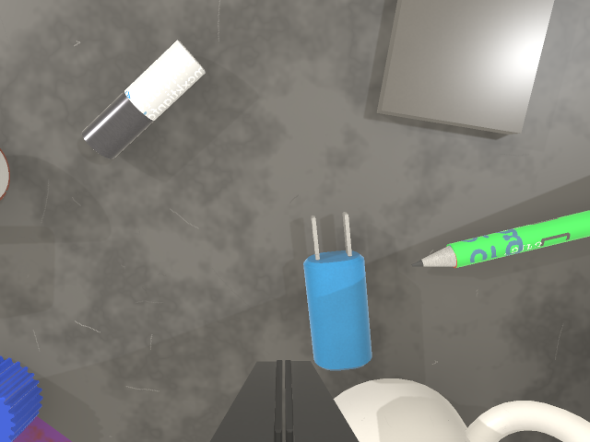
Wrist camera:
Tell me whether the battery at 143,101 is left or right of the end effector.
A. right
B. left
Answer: B
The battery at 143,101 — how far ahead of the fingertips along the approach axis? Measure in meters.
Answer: 0.028 meters
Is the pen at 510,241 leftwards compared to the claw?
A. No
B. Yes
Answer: A
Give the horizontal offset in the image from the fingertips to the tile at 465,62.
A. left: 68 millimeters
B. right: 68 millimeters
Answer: B
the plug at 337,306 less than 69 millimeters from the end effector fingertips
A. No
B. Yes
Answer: B
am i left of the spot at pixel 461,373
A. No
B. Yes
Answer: B
